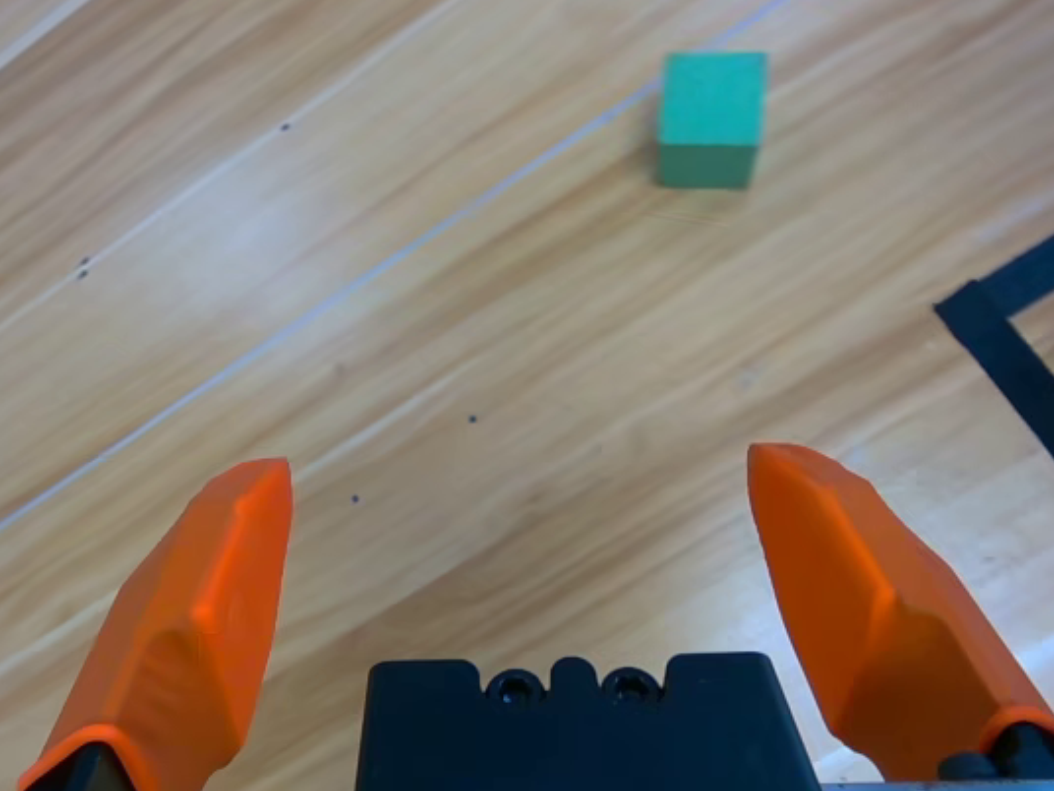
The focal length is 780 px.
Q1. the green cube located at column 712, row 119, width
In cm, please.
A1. 4.1

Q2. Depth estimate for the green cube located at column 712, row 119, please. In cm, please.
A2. 30.8

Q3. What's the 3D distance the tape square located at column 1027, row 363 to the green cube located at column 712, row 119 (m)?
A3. 0.159

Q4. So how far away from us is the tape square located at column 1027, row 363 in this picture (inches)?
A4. 12.1

